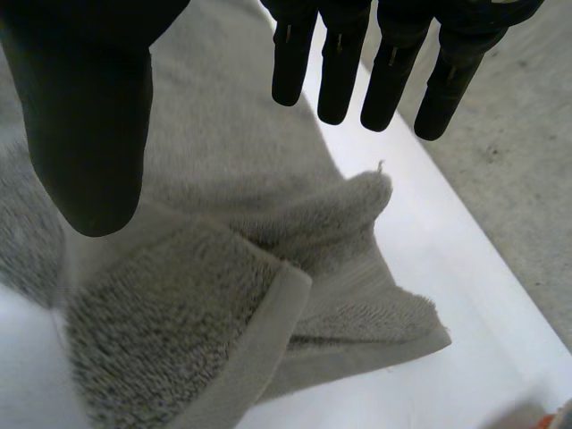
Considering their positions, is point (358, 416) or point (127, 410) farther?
point (358, 416)

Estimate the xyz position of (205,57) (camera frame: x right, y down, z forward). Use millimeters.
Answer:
(-70, -139, 316)

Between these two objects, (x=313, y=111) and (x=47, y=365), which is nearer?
(x=47, y=365)

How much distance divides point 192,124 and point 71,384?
7.30 inches

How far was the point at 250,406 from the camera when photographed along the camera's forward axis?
0.173 meters

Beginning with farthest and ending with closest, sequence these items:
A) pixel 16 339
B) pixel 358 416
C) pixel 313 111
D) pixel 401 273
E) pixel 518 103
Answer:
pixel 518 103, pixel 313 111, pixel 401 273, pixel 358 416, pixel 16 339

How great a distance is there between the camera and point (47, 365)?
14.4 cm

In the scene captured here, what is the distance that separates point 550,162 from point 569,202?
0.057 m

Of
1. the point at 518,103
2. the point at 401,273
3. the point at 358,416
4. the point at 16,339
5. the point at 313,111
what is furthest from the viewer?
the point at 518,103

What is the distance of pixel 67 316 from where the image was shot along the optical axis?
0.154 meters

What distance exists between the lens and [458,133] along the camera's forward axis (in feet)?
1.748

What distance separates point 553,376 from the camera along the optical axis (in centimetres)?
40.4

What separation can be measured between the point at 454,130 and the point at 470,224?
0.146 metres

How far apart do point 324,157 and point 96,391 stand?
26.8cm

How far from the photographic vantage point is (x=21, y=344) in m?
0.143

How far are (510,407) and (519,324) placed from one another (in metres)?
0.143

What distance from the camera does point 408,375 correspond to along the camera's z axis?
0.857 ft

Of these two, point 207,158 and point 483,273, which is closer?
point 207,158

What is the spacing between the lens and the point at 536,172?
1.551 ft

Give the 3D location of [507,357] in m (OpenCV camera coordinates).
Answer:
(0.233, 0.152, 0.361)

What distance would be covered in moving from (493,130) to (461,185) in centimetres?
8.9

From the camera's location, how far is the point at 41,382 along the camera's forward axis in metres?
0.140

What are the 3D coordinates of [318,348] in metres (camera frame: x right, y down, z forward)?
(0.022, 0.084, 0.217)
